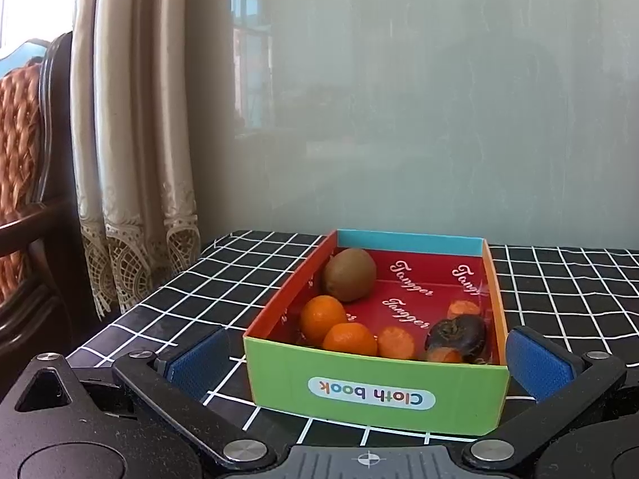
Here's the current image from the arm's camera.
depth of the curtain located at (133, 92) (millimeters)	571
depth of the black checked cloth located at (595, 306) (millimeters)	403
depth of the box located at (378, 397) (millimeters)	242
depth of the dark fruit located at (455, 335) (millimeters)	313
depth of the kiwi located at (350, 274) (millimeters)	412
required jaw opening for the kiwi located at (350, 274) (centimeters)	5.6
